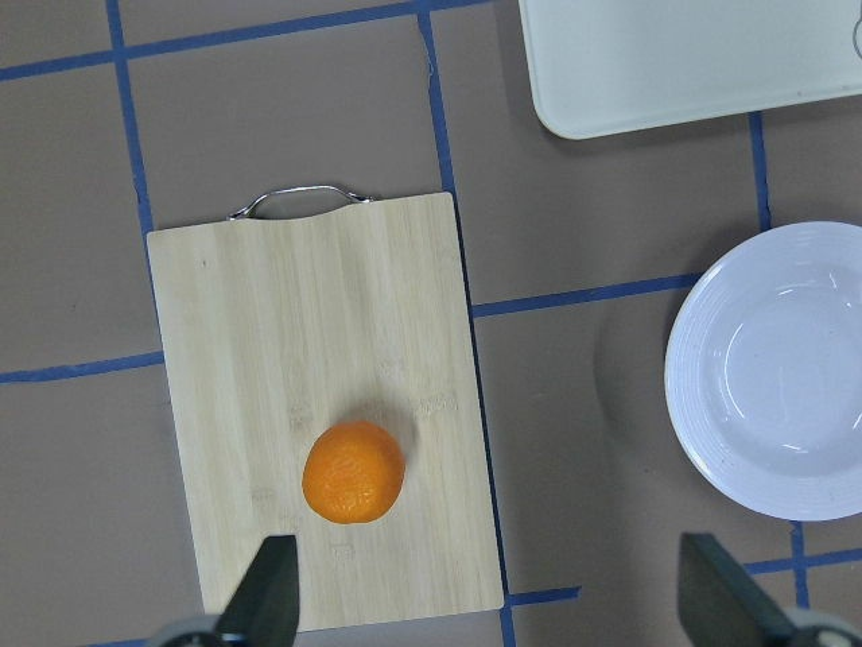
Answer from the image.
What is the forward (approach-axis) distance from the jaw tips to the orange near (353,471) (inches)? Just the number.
10.0
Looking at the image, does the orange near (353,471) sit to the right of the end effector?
no
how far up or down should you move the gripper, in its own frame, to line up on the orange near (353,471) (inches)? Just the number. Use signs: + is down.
2.7
